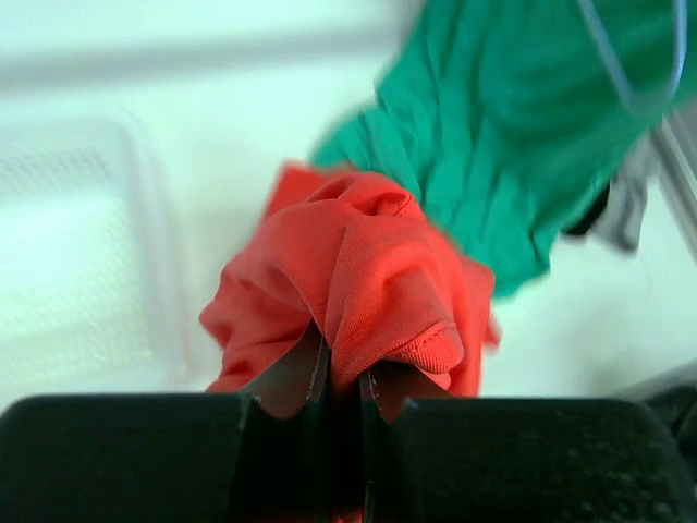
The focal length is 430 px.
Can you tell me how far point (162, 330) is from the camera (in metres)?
0.425

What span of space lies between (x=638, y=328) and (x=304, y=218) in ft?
1.813

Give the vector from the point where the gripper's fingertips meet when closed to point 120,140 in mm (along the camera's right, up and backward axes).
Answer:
(-203, 131, -226)

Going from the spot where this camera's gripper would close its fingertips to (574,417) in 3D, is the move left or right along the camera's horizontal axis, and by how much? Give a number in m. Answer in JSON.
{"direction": "right", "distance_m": 0.019}

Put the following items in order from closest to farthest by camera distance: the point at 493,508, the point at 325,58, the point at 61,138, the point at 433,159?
the point at 493,508 → the point at 61,138 → the point at 433,159 → the point at 325,58

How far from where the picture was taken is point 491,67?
1.580 feet

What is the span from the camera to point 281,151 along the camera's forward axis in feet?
1.627

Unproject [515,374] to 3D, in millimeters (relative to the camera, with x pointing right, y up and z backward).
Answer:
(190, -122, -492)

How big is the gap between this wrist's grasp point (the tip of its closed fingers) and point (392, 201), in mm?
47

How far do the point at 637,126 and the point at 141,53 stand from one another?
1.705ft

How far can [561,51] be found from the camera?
40.3 centimetres

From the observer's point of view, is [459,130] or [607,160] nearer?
[607,160]

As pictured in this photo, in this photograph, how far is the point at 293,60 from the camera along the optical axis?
52.8cm

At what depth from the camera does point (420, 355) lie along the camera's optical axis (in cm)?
10.6

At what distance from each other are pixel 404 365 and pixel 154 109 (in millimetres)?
492

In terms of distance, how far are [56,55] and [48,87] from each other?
0.137 feet

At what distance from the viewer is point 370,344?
0.107 metres

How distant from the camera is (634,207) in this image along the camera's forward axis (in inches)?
22.35

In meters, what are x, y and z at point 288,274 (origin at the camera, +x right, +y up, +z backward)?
(-0.021, -0.002, -0.146)

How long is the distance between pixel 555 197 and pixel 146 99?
476mm

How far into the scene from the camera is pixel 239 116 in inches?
19.53

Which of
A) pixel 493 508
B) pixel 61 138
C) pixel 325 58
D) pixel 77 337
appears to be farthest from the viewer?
pixel 325 58

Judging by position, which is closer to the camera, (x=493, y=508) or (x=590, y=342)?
(x=493, y=508)

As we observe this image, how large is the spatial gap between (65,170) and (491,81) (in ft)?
1.499

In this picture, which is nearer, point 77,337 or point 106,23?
point 77,337

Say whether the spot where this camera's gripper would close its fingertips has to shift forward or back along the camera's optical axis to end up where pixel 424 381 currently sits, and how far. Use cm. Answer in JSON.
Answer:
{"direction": "back", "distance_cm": 6.5}

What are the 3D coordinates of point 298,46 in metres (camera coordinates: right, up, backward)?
(-0.066, 0.279, -0.535)
